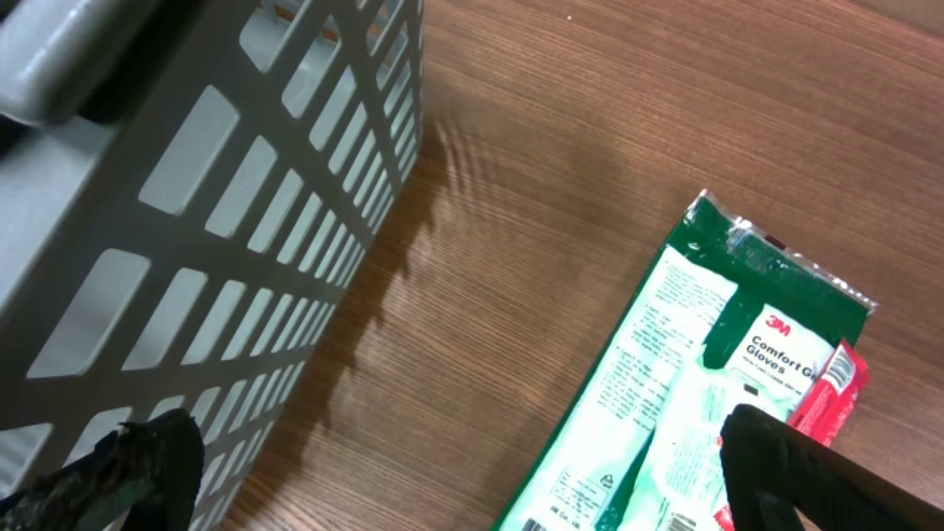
How does the arm need to move the fingertips, in the gripper frame, to reach the grey slotted basket @ (192,214)? Answer in a sentence.
You'd move 6.8 cm left, 3.3 cm up and 3.9 cm forward.

Distance of the packet @ (726,278) from the gripper fingertips? Tell me briefly.
About 28.3 cm straight-line.

